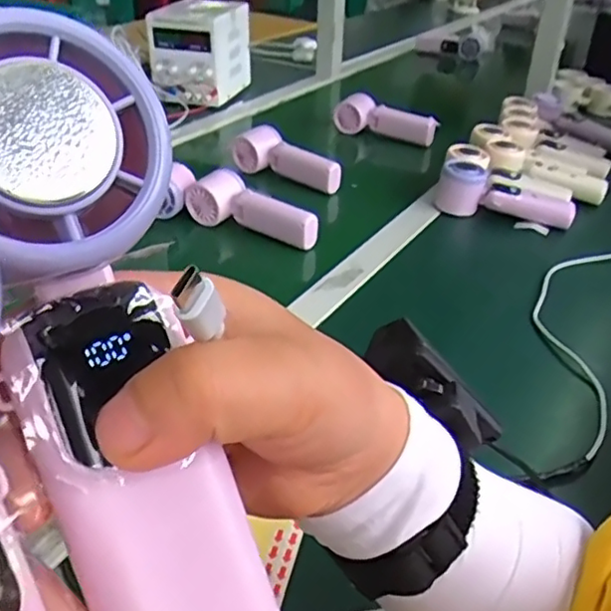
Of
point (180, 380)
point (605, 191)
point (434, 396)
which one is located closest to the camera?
point (180, 380)

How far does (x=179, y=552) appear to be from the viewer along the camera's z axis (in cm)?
15.5

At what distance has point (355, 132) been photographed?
108.0 centimetres

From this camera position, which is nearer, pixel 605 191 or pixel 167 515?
pixel 167 515

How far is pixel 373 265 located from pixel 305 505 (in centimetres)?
49.4

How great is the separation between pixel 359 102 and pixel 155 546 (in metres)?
1.01

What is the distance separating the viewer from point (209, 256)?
807mm

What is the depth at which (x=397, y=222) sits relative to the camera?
786mm

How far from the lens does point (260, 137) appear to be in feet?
2.96

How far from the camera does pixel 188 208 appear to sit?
2.547 ft

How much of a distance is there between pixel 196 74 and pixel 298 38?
68.8 cm

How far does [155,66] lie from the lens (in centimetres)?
115.2

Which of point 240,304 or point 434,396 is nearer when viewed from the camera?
point 240,304

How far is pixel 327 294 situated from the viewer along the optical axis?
64.1 centimetres

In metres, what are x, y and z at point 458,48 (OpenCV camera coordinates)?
(0.426, -0.717, 1.758)

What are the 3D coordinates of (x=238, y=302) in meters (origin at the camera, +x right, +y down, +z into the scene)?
(-0.019, -0.001, 0.178)

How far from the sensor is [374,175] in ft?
3.57

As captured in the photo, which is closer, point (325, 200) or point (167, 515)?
point (167, 515)

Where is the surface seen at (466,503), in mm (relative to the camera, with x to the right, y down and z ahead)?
(60, 74, 235)

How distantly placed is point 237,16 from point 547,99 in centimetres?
59.4

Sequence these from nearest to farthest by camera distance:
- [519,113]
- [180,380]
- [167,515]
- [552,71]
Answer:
[180,380], [167,515], [519,113], [552,71]

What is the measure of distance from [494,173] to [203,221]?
391 mm

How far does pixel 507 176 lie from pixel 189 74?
24.27 inches
